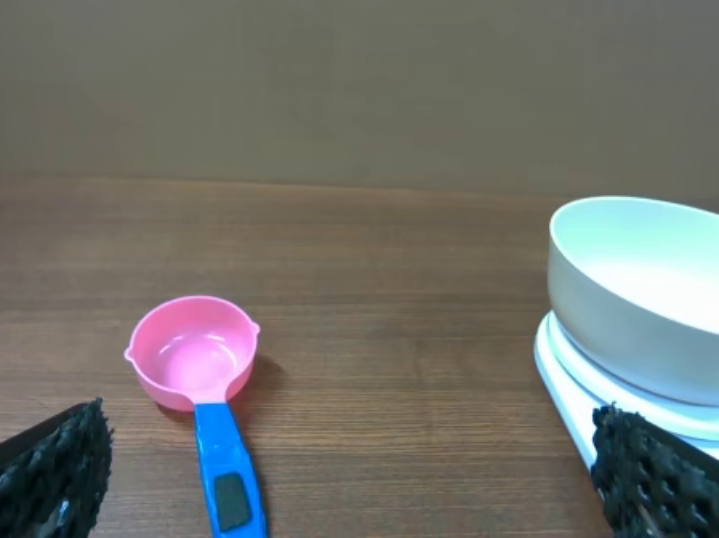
How far is it from the fingertips to the pink scoop at (189,353)? [inches] about 10.8 inches
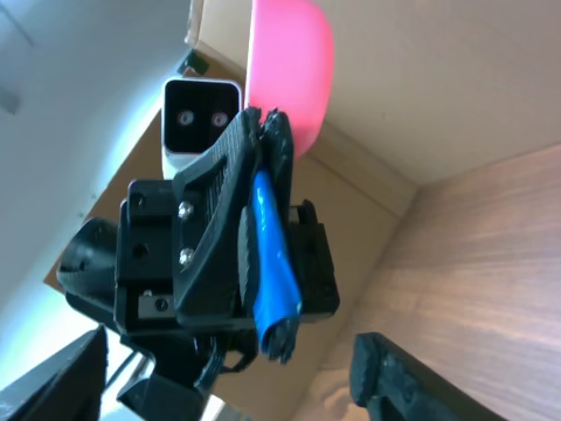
How far is it from the fingertips to the pink scoop? [inches] about 4.2 inches
